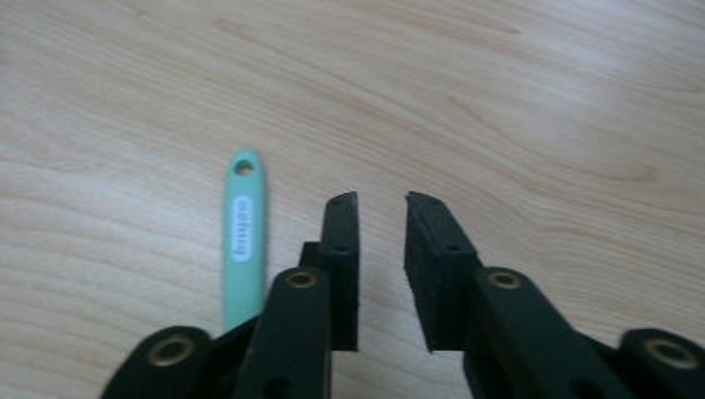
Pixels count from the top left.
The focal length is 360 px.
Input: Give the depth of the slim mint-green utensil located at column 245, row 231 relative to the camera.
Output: Depth: 12.9 centimeters.
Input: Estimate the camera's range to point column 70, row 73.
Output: Point column 70, row 73 sits about 15.3 centimeters away.
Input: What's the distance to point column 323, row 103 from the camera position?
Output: It's 16.0 centimeters away.
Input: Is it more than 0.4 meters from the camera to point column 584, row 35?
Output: no
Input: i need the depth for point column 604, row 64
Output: Its depth is about 18.5 centimeters.
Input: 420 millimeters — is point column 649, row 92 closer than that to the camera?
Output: yes
